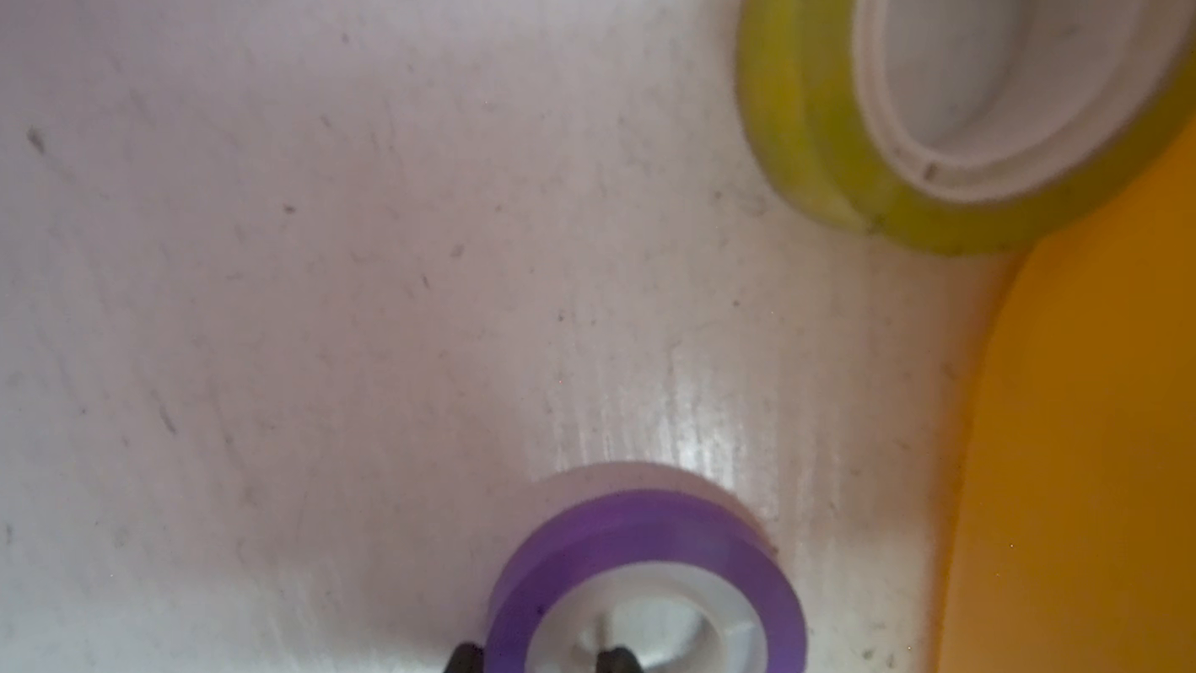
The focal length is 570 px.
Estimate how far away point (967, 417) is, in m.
0.088
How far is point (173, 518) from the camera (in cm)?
9.0
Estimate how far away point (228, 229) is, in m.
0.076
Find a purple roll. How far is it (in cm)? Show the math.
Position in the image: (655, 548)
Endpoints: (485, 650), (804, 620)
Size in the image = √((804 - 485)² + (650 - 620)²) = 320 px
Real size ≈ 5.3 cm
Depth = focal length · real size / size in the image = 570 · 5.3 / 320 = 9.4 cm
